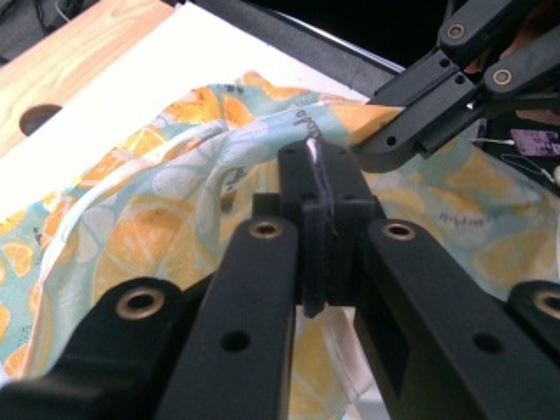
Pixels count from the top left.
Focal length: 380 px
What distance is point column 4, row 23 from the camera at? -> 120.1 centimetres.
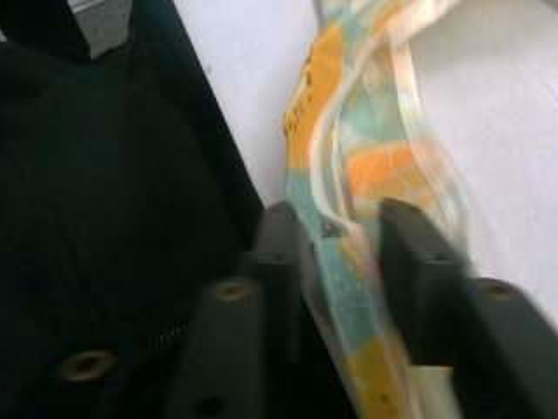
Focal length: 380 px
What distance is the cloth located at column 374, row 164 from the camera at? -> 10.6 centimetres.
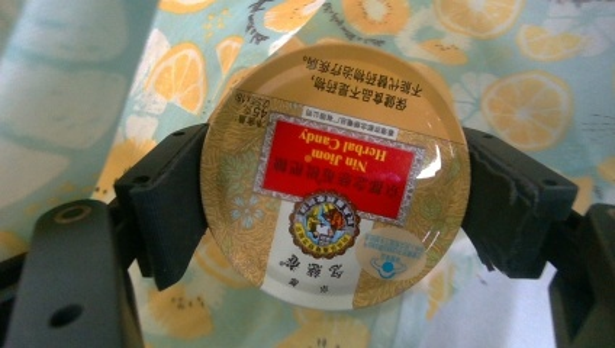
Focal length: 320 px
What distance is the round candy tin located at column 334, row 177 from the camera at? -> 8.0 centimetres.
